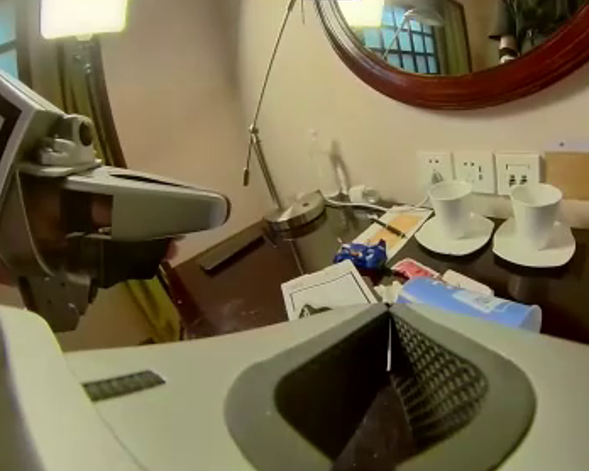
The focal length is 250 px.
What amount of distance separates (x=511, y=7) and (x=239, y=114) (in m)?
1.262

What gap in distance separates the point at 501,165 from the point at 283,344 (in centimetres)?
50.9

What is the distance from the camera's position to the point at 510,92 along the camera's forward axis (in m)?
0.274

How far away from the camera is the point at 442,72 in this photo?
1.200 ft

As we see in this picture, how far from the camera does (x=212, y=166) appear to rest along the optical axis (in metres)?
1.292

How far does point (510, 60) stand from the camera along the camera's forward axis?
24.8 cm

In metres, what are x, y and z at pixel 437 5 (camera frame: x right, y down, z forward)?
(0.238, -0.432, 0.304)

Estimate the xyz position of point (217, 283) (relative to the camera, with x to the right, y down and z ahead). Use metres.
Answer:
(-0.170, 0.107, 0.604)

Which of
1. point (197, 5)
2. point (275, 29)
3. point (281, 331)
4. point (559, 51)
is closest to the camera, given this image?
point (281, 331)

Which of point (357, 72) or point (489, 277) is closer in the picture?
point (489, 277)

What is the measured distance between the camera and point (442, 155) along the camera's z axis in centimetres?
47.1

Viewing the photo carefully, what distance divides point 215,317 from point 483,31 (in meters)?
0.714

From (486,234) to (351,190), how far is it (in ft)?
1.308

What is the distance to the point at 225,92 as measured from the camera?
1.203 m

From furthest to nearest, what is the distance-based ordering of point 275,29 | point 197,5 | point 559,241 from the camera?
point 197,5 → point 275,29 → point 559,241

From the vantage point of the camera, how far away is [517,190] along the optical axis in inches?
12.10

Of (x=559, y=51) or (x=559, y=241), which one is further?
(x=559, y=241)

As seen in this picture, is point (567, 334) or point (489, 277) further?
point (489, 277)

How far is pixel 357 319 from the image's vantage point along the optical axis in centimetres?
10.2

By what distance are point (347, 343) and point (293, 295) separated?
329mm

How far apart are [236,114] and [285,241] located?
0.897 metres

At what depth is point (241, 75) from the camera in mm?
1109

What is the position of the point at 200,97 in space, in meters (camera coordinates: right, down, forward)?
(-0.489, -0.623, 1.163)
